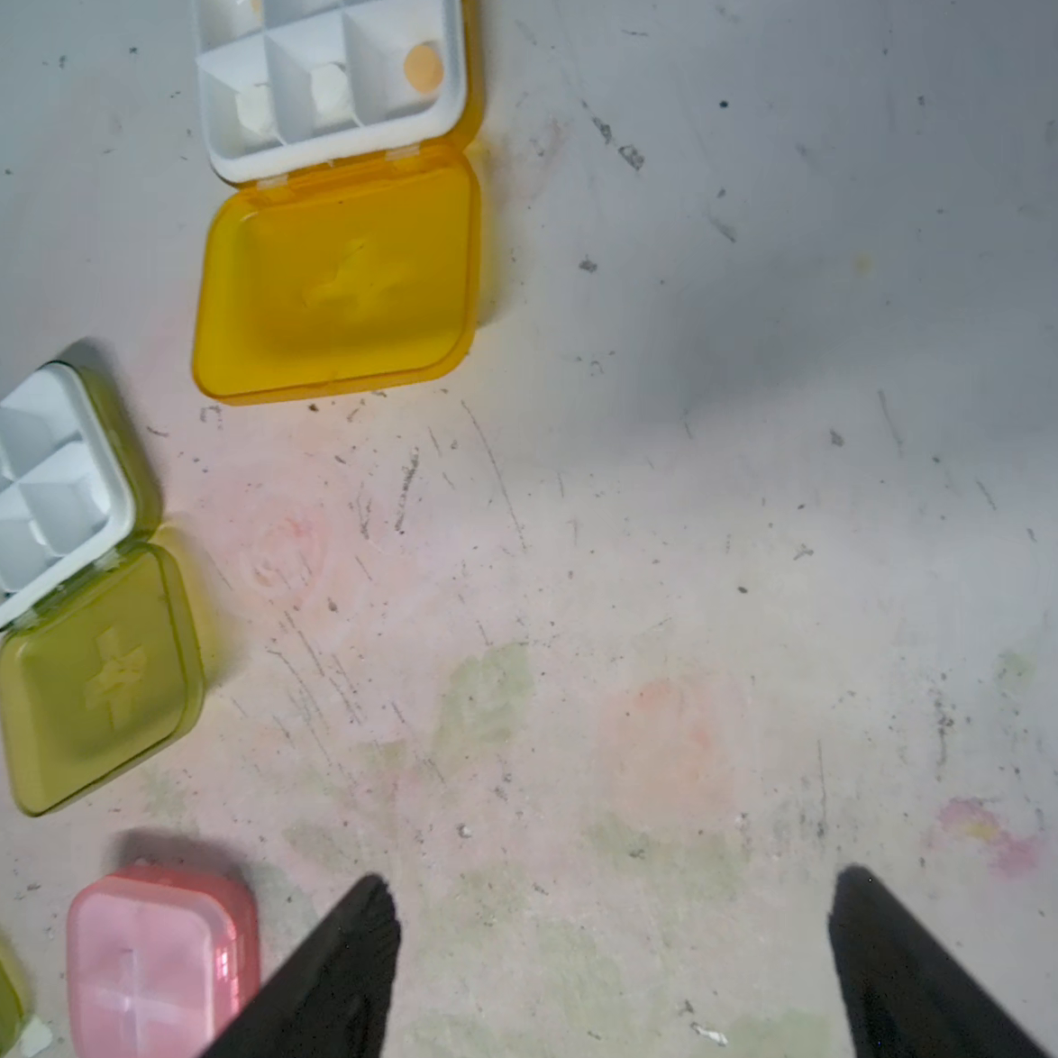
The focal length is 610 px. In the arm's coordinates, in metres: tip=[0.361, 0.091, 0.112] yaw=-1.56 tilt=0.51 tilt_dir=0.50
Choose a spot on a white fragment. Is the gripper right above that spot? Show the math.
White fragment: at (34, 1024)
Where the gripper would land: (679, 713)
Offset right in the picture ~ -0.283 m
Offset up in the picture ~ -0.150 m
Picture right, in the arm's axes = (cos(yaw), sin(yaw)) = (cos(-1.56), sin(-1.56)) = (0.011, -1.000)
Picture up, in the arm's axes = (-sin(yaw), cos(yaw)) = (1.000, 0.011)
Move = offset right * picture right + offset up * picture up = -0.283 * (0.011, -1.000) + (-0.150) * (1.000, 0.011) = (-0.153, 0.281) m
Target = tip + move = (0.361, 0.091) + (-0.153, 0.281) = (0.208, 0.372) m
Distance to move = sqrt((-0.153)**2 + 0.281**2) = 0.320 m
Lined up (within 0.02 m)? 0.320 >= 0.02, so no
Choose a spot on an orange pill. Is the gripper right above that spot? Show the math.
Orange pill: at (424, 70)
Where the gripper would land: (679, 713)
Offset right in the picture ~ -0.077 m
Offset up in the picture ~ 0.184 m
Picture right, in the arm's axes = (cos(yaw), sin(yaw)) = (cos(-1.56), sin(-1.56)) = (0.011, -1.000)
Picture up, in the arm's axes = (-sin(yaw), cos(yaw)) = (1.000, 0.011)
Move = offset right * picture right + offset up * picture up = -0.077 * (0.011, -1.000) + 0.184 * (1.000, 0.011) = (0.183, 0.079) m
Target = tip + move = (0.361, 0.091) + (0.183, 0.079) = (0.544, 0.170) m
Distance to move = sqrt(0.183**2 + 0.079**2) = 0.199 m
Lined up (within 0.02 m)? 0.199 >= 0.02, so no
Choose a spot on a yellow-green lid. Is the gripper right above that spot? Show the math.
Yellow-green lid: at (100, 675)
Where the gripper would land: (679, 713)
Offset right in the picture ~ -0.221 m
Offset up in the picture ~ 0.000 m
Picture right, in the arm's axes = (cos(yaw), sin(yaw)) = (cos(-1.56), sin(-1.56)) = (0.011, -1.000)
Picture up, in the arm's axes = (-sin(yaw), cos(yaw)) = (1.000, 0.011)
Move = offset right * picture right + offset up * picture up = -0.221 * (0.011, -1.000) + 0.000 * (1.000, 0.011) = (-0.002, 0.221) m
Target = tip + move = (0.361, 0.091) + (-0.002, 0.221) = (0.359, 0.312) m
Distance to move = sqrt((-0.002)**2 + 0.221**2) = 0.221 m
Lined up (within 0.02 m)? 0.221 >= 0.02, so no
